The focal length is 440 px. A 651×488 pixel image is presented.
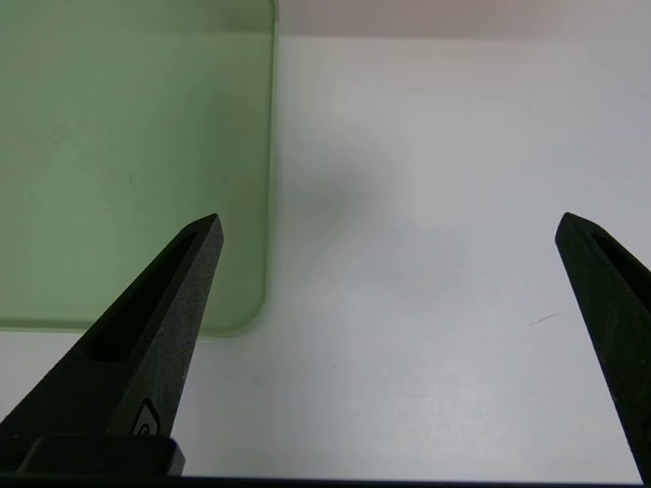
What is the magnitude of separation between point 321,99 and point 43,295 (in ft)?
0.82

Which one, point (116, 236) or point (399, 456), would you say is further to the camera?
point (116, 236)

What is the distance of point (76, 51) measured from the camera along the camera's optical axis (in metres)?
0.34

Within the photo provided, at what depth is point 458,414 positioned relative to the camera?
308 millimetres

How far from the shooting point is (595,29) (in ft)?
1.05

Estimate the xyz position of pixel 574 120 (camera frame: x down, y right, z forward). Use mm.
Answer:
(-92, 185, 316)

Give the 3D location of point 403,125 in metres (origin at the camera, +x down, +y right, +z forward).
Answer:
(-0.088, 0.058, 0.324)

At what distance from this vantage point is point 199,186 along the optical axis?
0.33 metres

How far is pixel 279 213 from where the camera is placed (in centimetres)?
32.6

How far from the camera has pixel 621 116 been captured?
31.4 cm

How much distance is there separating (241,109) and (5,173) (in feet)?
0.60

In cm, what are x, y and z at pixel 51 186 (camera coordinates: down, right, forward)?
(-4.3, -20.3, 33.7)

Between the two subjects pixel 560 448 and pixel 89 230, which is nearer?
pixel 560 448

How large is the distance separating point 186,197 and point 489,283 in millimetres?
230

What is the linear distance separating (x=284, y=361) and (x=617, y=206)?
0.881 feet

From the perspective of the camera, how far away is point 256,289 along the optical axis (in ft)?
1.06

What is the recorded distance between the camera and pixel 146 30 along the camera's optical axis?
34.0 centimetres

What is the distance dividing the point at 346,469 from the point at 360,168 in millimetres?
217

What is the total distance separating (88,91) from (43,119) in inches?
1.56

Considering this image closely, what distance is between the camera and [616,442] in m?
0.30
